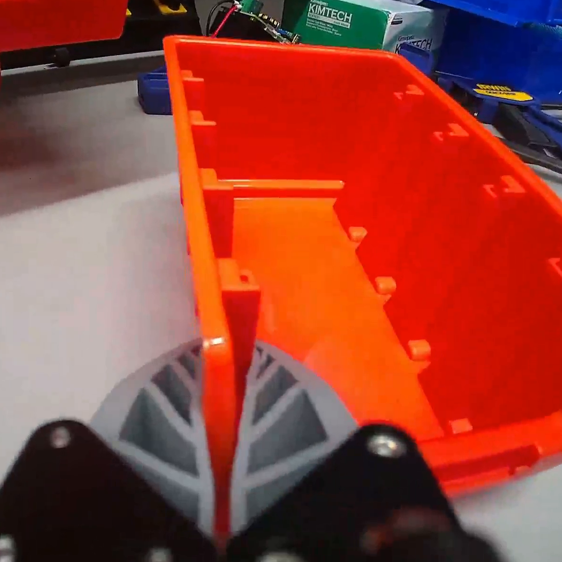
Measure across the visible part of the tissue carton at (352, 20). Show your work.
Physical size ≈ 15.5 cm
Endpoints: (284, 14), (444, 29)
Apparent size = √((444 − 284)² + (29 − 14)²) = 161 px
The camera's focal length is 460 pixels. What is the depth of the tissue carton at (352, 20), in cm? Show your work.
Distance from the camera = focal length × physical size ÷ apparent size = 460 × 15.5 ÷ 161 = 44.3 cm
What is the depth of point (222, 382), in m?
0.088
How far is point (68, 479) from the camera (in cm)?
6.8
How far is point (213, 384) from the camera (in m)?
0.088
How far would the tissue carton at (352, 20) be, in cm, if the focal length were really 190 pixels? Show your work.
Distance from the camera = focal length × physical size ÷ apparent size = 190 × 15.5 ÷ 161 = 18.3 cm
